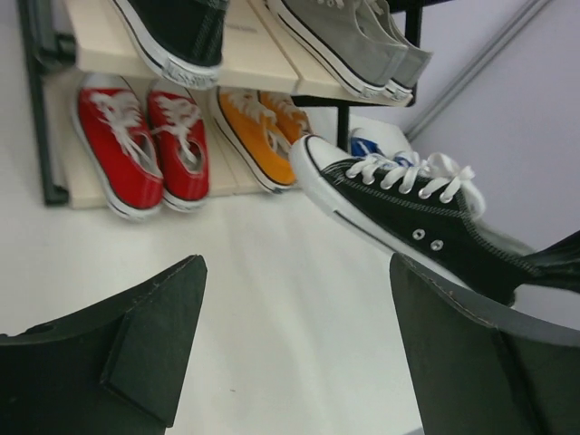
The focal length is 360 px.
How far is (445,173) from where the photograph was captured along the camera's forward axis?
30.2 centimetres

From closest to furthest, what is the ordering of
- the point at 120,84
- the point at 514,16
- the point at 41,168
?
the point at 41,168, the point at 120,84, the point at 514,16

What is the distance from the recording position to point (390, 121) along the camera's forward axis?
39.54 inches

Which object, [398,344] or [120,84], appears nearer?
[120,84]

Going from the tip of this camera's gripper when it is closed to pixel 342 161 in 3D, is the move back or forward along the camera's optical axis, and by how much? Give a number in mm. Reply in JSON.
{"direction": "forward", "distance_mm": 175}

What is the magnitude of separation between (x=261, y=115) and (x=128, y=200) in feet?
0.85

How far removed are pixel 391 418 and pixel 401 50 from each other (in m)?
0.48

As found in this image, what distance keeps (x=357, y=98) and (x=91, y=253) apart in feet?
1.30

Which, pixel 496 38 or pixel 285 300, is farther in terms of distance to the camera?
pixel 496 38

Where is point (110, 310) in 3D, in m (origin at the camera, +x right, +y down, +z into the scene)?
(-0.046, 0.023, 0.087)

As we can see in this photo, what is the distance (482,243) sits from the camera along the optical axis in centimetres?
28.2

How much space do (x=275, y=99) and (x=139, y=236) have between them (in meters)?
0.36

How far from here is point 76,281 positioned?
395mm

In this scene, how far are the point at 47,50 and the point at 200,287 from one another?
0.852ft

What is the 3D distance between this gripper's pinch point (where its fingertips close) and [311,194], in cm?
19.2

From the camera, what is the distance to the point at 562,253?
0.870 feet

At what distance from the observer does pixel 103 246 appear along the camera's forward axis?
0.43 m

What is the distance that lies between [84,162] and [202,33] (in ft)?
0.92

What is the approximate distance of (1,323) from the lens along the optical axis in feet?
1.13

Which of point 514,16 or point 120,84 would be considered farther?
point 514,16

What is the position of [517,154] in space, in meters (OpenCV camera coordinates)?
(0.510, -0.146, 0.804)

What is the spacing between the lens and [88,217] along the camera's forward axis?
17.39 inches

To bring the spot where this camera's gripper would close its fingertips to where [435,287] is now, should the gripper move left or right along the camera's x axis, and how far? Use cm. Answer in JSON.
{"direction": "right", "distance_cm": 4.0}

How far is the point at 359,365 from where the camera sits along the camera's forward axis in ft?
1.67

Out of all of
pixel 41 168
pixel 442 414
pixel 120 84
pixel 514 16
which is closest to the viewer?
pixel 442 414

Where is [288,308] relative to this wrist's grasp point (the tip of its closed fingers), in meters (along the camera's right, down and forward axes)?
(-0.009, 0.110, 0.358)

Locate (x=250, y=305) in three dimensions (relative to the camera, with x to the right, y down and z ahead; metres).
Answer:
(-0.060, 0.119, 0.481)
